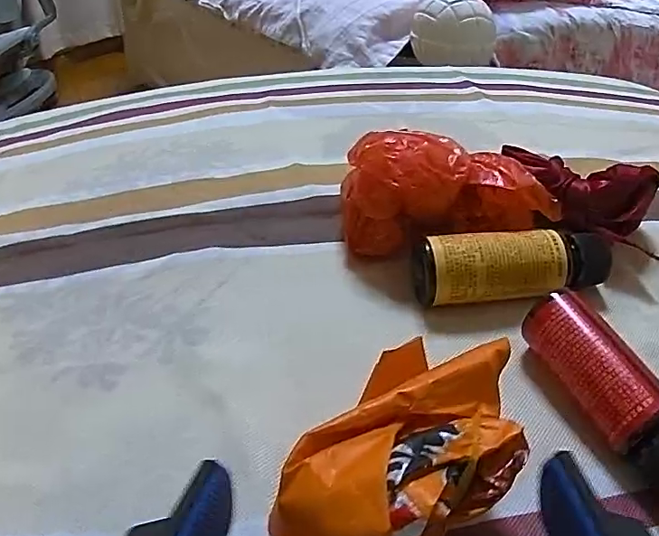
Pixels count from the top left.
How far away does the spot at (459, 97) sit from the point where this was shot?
Roughly 12.9 inches from the viewpoint.
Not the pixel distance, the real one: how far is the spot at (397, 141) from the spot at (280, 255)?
The distance is about 2.4 inches.
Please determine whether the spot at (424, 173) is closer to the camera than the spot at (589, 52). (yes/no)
Yes.
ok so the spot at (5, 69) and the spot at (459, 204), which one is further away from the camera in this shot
The more distant is the spot at (5, 69).
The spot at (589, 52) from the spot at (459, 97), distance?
I get 20.2 inches.
